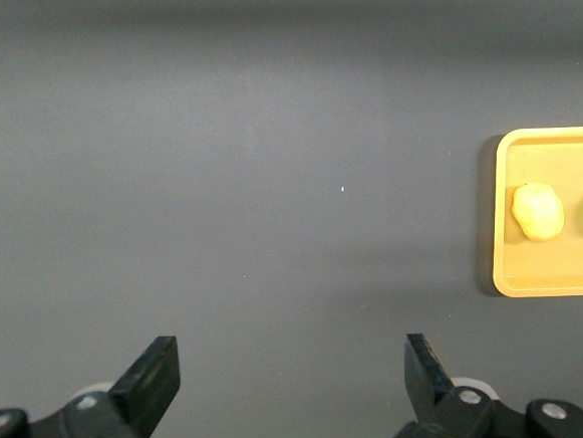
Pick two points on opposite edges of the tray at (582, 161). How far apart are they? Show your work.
Physical size ≈ 26.5 cm
Opposite edges: (563, 128), (563, 294)
Size in the image = 294 - 128 = 166 px
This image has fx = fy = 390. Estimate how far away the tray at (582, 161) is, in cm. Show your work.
Depth = focal length × physical size / size in the image = 390 × 26.5 / 166 = 62.3 cm
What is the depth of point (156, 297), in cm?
66.3
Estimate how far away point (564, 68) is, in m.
0.59
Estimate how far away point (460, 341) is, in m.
0.66
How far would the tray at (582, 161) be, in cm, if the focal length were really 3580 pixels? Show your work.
Depth = focal length × physical size / size in the image = 3580 × 26.5 / 166 = 571.5 cm
